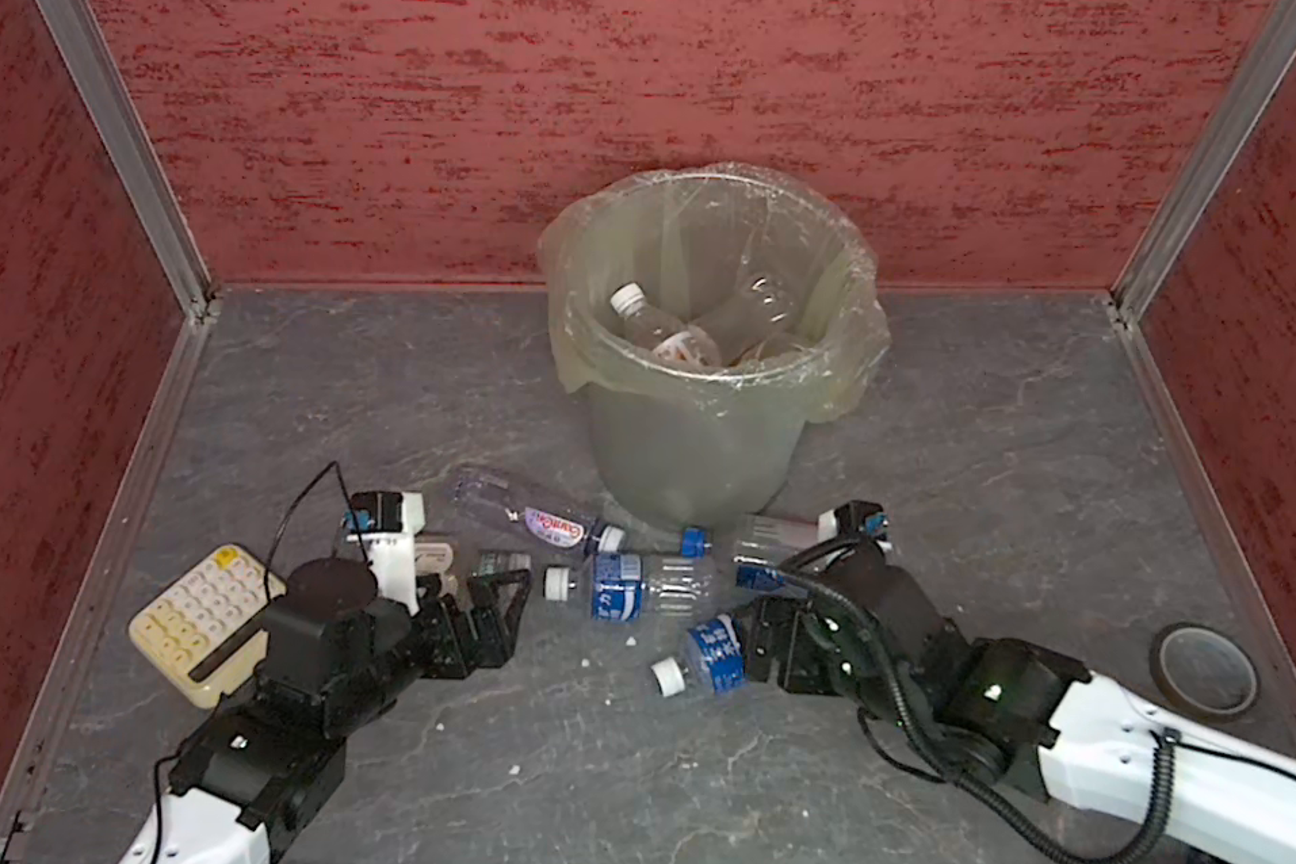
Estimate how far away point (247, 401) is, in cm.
113.5
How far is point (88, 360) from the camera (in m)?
1.044
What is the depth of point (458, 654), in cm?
71.6
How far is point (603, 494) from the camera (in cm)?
105.2
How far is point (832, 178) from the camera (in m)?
1.123
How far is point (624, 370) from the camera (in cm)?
80.0
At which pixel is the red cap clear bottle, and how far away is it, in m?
(759, 316), 0.965 m
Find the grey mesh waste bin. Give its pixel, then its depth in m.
(706, 320), 1.030 m
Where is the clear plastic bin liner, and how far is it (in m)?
(707, 270), 1.014 m
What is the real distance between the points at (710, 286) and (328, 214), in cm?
48.6
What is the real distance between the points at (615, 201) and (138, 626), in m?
0.608
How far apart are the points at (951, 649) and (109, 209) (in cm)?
97.6
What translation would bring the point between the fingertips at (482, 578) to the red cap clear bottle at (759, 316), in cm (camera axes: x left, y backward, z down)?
-25.1, -14.6, -23.0
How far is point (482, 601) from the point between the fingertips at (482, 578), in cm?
9.6
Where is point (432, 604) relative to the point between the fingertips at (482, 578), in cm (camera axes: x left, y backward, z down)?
2.1, 11.0, -0.3
